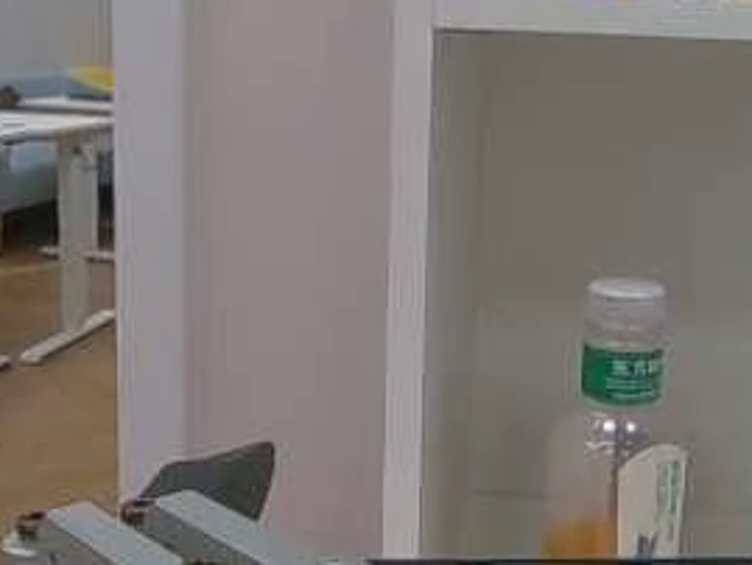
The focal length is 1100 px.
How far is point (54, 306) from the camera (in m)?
4.048
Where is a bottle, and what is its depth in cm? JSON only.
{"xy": [613, 426], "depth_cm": 54.5}
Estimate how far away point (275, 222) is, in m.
0.781
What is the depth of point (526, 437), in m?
0.774
